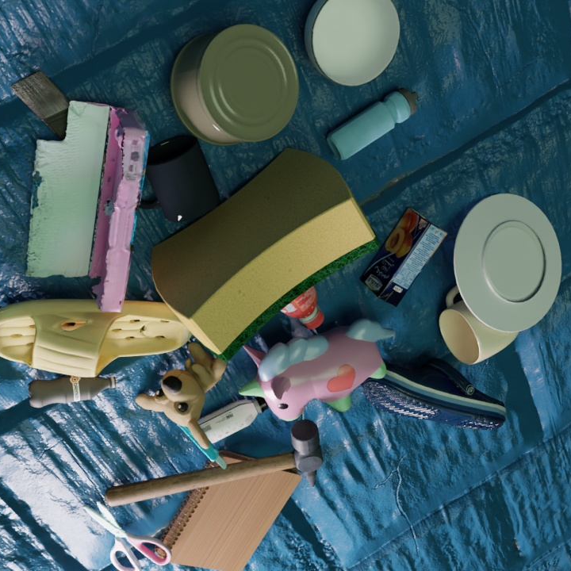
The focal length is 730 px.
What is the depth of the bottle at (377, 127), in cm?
93.9
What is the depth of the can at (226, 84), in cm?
81.6
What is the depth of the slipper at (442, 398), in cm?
116.5
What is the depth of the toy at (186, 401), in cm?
99.3
